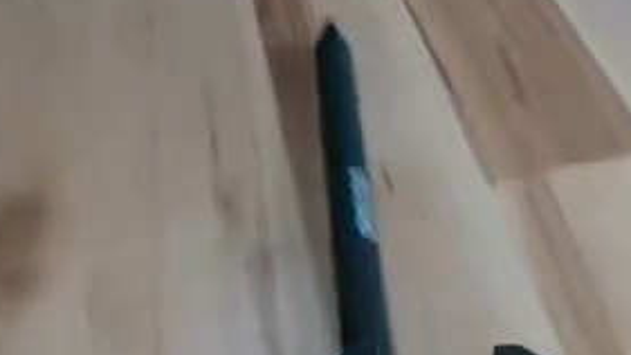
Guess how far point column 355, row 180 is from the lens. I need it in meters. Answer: 0.171 m from the camera.
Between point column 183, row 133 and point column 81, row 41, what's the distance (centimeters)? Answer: ~5.6 cm
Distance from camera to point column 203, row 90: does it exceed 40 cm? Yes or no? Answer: No
